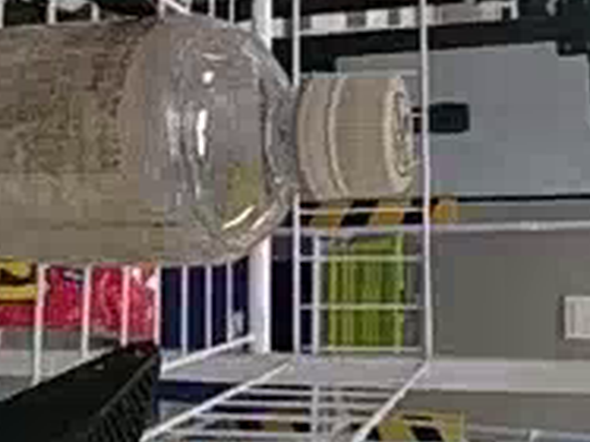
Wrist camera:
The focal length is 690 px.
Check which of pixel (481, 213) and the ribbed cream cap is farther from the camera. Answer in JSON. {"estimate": "pixel (481, 213)"}
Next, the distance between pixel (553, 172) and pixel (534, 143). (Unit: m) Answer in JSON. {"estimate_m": 0.10}
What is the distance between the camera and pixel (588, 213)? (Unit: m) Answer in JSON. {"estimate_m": 1.91}
